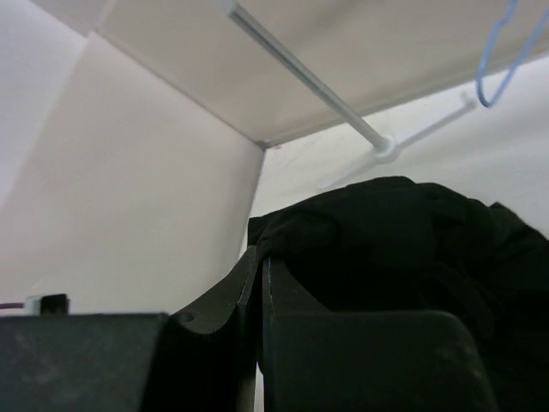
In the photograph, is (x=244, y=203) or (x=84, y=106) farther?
(x=244, y=203)

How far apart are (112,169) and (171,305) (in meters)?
0.38

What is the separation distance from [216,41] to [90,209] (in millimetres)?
474

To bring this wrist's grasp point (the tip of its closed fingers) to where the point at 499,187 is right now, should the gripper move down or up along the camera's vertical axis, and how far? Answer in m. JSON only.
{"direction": "up", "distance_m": 0.053}

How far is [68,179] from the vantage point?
742 millimetres

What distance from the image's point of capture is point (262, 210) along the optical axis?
961 millimetres

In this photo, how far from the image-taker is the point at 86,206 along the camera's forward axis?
0.76 metres

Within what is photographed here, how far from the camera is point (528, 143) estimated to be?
531 millimetres

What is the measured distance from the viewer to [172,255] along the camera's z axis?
0.90m

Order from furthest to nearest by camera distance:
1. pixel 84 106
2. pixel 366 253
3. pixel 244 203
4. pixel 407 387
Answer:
pixel 244 203 > pixel 84 106 > pixel 366 253 > pixel 407 387

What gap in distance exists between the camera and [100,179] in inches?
31.05

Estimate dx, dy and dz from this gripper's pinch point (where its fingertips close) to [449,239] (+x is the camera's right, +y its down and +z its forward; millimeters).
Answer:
(104, -1, 43)

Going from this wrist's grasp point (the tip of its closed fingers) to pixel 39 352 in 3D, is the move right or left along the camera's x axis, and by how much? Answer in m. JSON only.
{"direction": "left", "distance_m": 0.017}

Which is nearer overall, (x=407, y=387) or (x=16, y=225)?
(x=407, y=387)

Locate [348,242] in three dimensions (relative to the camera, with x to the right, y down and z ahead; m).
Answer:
(0.034, 0.016, 0.160)

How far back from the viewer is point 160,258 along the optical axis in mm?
876

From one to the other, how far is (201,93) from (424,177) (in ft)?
2.07

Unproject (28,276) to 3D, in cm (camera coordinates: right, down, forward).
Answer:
(-49.8, 13.7, 67.4)

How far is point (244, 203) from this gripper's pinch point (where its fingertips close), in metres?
0.94

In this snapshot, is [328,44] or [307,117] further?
[307,117]

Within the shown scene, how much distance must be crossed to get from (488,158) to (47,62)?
919 mm

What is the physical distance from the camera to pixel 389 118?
2.490ft

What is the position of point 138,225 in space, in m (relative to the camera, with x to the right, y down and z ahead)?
(-0.343, 0.042, 0.842)

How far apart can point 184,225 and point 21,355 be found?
93.1 cm

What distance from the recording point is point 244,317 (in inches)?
2.88

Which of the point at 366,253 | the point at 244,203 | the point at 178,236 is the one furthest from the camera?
the point at 244,203

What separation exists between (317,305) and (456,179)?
0.60m
